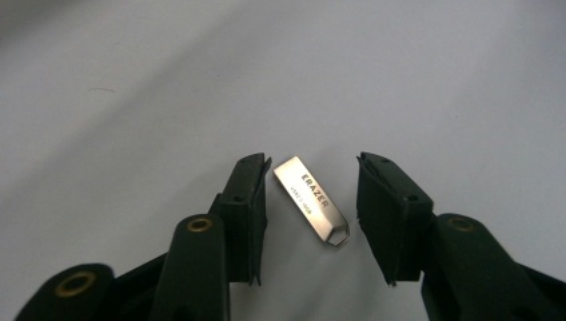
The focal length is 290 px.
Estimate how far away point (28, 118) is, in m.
0.12
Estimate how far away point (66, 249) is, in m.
0.10
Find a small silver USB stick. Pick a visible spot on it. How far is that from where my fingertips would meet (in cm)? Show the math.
Where the fingertips would meet: at (309, 177), depth ≈ 11.2 cm
Small silver USB stick: at (310, 199), depth ≈ 11.1 cm
Forward = object depth - fingertip depth = 11.1 - 11.2 = -0.1 cm
Right of the fingertips ≈ 0.0 cm
Down from the fingertips ≈ 0.9 cm
Straight-line distance = √(forward² + right² + down²) = √((-0.1)² + 0.0² + 0.9²) = 0.9 cm
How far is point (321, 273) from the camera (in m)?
0.10
